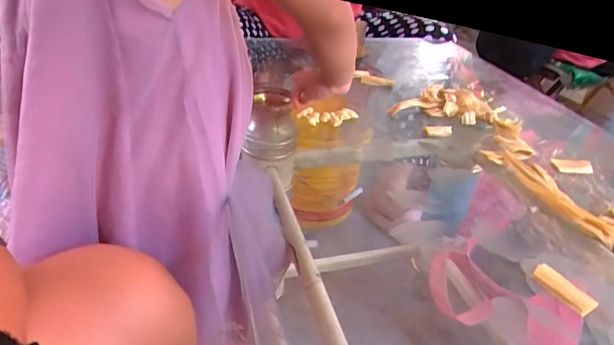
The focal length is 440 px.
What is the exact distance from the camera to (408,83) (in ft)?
3.33

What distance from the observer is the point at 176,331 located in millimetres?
333

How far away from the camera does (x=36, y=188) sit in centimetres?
33.9

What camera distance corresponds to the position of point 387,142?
0.68 m

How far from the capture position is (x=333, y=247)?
41.33 inches

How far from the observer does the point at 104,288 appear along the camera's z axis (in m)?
0.30

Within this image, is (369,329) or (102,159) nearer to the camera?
(102,159)

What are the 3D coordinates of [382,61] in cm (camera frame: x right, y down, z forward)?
(19.3, -28.3, 111.8)

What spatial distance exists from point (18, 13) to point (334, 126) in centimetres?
33.2

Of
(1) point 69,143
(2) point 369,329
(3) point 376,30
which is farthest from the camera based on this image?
(3) point 376,30

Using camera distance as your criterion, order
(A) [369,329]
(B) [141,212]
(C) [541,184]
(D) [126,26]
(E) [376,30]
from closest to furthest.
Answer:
(D) [126,26] → (B) [141,212] → (C) [541,184] → (A) [369,329] → (E) [376,30]

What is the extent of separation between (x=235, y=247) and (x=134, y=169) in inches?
5.15

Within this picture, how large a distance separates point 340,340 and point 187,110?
23.5 cm

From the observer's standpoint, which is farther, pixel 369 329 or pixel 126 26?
pixel 369 329

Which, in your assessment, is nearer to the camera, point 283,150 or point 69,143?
point 69,143

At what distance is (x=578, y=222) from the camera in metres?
0.39

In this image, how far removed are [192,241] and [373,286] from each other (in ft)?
1.74

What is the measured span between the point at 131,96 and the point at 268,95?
325 millimetres

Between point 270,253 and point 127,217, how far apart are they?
171 millimetres

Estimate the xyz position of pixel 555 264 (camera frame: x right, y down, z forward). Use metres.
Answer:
(0.206, 0.076, 0.362)

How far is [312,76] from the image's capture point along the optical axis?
498mm

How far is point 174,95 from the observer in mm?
322

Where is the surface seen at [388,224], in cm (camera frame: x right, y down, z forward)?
(20.1, 12.8, 108.0)
